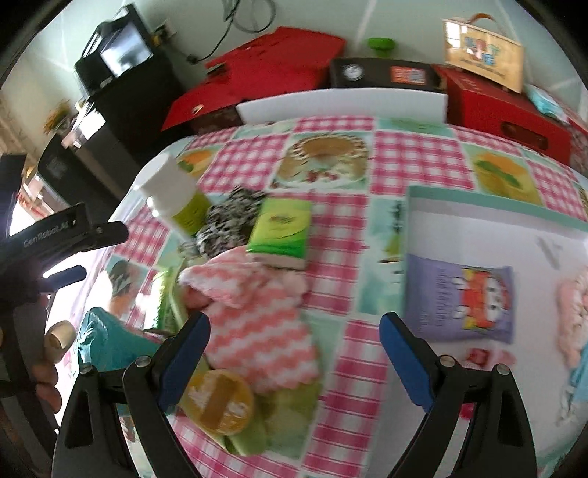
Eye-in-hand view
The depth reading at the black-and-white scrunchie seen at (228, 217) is 20.8 cm.
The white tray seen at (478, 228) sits 15.6 cm from the camera.
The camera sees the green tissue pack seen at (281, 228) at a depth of 18.7 cm.
